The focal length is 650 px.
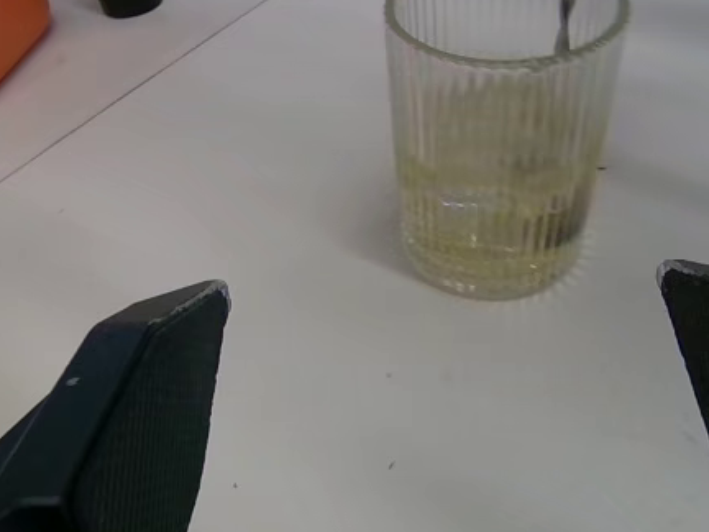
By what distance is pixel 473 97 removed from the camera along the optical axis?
6.64 inches

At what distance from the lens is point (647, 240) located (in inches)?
9.15

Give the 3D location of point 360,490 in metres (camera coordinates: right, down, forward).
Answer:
(0.002, 0.063, 0.187)

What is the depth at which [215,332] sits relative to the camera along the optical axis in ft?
0.321

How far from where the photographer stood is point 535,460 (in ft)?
0.608

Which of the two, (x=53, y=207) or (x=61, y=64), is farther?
(x=61, y=64)

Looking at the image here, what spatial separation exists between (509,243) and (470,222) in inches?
0.72

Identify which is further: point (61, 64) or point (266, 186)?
point (61, 64)

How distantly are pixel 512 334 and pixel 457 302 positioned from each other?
0.90 inches

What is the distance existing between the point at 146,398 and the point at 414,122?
14.2 cm

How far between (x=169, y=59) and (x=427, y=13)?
207 millimetres

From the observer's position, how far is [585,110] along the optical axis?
186mm

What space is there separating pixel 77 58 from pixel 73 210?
0.135 metres

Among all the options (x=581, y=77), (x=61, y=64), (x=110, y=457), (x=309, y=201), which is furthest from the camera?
(x=61, y=64)

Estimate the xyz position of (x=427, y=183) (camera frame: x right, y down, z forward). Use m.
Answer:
(0.024, -0.027, 0.208)

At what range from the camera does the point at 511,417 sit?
0.196 meters

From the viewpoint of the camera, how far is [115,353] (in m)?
0.073

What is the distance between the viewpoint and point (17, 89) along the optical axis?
14.15 inches

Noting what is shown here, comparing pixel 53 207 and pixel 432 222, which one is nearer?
pixel 432 222

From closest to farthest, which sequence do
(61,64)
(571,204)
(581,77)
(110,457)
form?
(110,457) < (581,77) < (571,204) < (61,64)

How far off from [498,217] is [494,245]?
1.3 centimetres

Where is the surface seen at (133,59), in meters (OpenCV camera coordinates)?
(-0.125, -0.117, 0.366)

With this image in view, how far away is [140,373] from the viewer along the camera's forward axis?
0.071m
